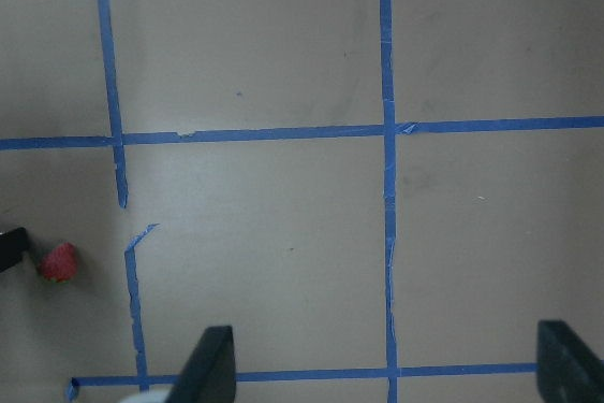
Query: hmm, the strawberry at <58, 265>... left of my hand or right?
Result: Left
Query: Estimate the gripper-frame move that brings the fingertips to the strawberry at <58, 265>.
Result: Left 10.6 inches, then down 2.7 inches, then forward 10.7 inches
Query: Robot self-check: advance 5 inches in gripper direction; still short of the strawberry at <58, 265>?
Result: Yep
